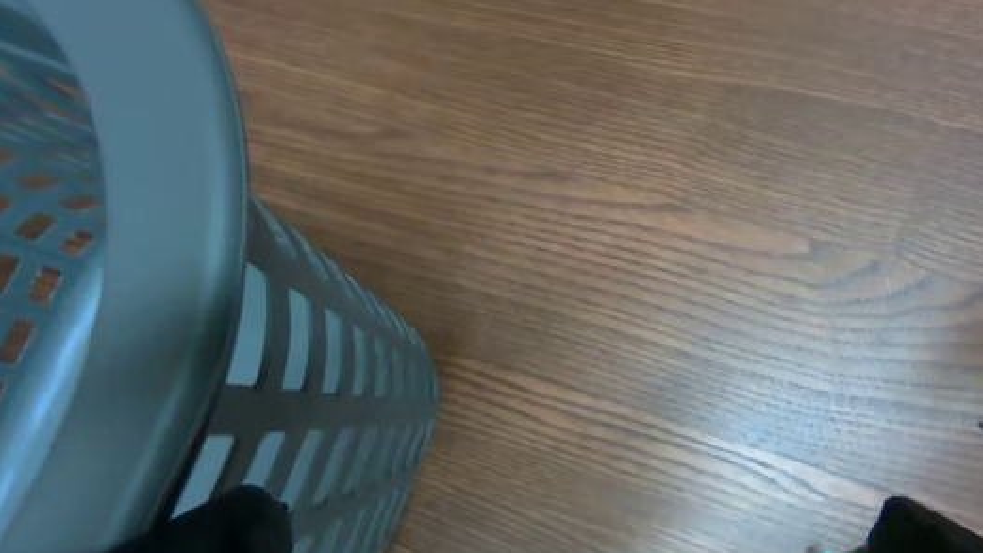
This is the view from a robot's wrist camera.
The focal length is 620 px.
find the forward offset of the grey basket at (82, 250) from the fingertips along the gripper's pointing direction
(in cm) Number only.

21.0

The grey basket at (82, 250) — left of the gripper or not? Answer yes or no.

yes

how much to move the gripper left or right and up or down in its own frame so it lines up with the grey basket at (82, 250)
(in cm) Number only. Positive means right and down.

[-24.2, 3.4]

